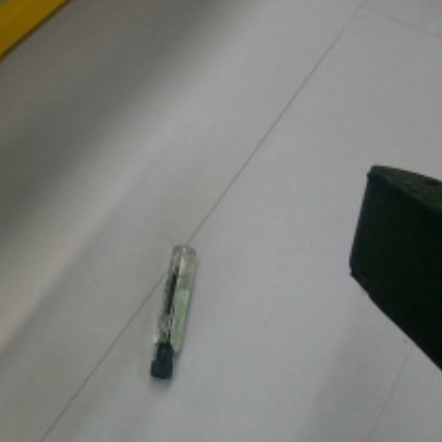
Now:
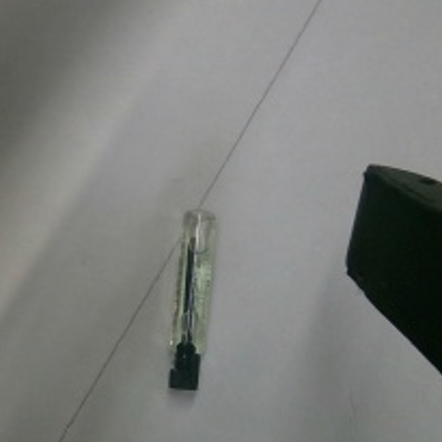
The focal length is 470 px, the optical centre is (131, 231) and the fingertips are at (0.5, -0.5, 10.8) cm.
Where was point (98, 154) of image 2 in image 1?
[112, 202]
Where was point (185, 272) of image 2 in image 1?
[169, 290]
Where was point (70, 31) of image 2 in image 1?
[101, 111]
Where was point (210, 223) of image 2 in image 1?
[192, 256]
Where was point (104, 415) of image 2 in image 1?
[99, 393]
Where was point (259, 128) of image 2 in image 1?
[238, 189]
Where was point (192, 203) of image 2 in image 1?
[182, 241]
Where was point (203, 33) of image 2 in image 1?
[201, 118]
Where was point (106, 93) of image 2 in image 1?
[123, 159]
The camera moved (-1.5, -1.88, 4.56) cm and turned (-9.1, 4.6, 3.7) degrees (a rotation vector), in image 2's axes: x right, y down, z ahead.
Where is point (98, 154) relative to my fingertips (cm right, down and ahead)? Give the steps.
Same point in image 1: (112, 202)
Lens distortion: small
With the camera's turn undone = (112, 202) rotated by (9.1, -4.6, -3.7) degrees = (69, 128)
Disparity in x = 69 - 98 = -29 px
Pixels from centre = 69 - 131 = -62 px
Depth = (focal length × move right - pixels from centre × move ahead) / disparity = (470 × (-1.5) - (-62) × 4.56) / (-29) = (-705 - (-282.72)) / (-29) = -422.28 / (-29) = 14.6 cm
Right of the camera = (x - centre x) × depth / focal length = (98 - 131) × 14.6 / 470 = -1.0 cm
Down from the camera = (y - centre y) × depth / focal length = (154 - 231) × 14.6 / 470 = -2.4 cm
Offset = (right, down, depth) - fingertips = (-1.0, -2.4, 14.6) - (0.5, -0.5, 10.8) = (-1.5, -1.9, 3.8) cm
Would the fingertips close on that exact spot? no
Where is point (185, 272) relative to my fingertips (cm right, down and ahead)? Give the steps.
Same point in image 1: (169, 290)
Lens distortion: small
With the camera's turn undone = (169, 290) rotated by (9.1, -4.6, -3.7) degrees = (132, 214)
Disparity in y = 214 - 272 = -58 px
Pixels from centre = 214 - 231 = -17 px
Depth = (focal length × move down - pixels from centre × move ahead) / disparity = (470 × (-1.88) - (-17) × 4.56) / (-58) = (-883.6 - (-77.52)) / (-58) = -806.08 / (-58) = 13.9 cm
Right of the camera = (x - centre x) × depth / focal length = (185 - 131) × 13.9 / 470 = 1.6 cm
Down from the camera = (y - centre y) × depth / focal length = (272 - 231) × 13.9 / 470 = 1.2 cm
Offset = (right, down, depth) - fingertips = (1.6, 1.2, 13.9) - (0.5, -0.5, 10.8) = (1.1, 1.7, 3.1) cm
Would the fingertips close on that exact spot? no
